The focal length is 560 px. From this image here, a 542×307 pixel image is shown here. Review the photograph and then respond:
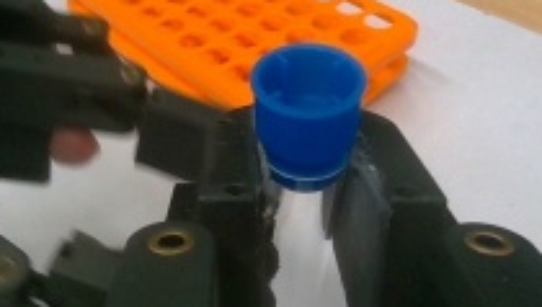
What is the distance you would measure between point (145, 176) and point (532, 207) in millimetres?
208

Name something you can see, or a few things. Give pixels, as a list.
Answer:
- clear test tube (290, 292)

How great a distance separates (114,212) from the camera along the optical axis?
304mm

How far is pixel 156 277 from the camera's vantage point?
6.3 centimetres

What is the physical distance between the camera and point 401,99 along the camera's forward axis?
0.359 metres

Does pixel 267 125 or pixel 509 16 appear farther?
pixel 509 16

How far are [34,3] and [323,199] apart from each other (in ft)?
0.386

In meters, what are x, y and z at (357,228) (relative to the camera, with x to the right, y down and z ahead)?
(0.012, 0.011, 0.083)

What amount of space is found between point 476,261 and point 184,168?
0.337ft

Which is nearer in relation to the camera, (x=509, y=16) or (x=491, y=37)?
(x=491, y=37)

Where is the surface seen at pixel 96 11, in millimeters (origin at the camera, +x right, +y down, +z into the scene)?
(-119, -97, 372)

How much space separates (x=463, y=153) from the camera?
1.066 feet

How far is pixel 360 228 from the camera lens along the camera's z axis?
8.2 centimetres

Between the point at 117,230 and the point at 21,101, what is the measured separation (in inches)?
6.45

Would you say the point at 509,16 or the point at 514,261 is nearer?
the point at 514,261

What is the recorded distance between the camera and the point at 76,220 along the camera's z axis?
0.989 ft

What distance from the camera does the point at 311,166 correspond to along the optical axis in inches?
3.11

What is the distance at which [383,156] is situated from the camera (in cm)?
8.3
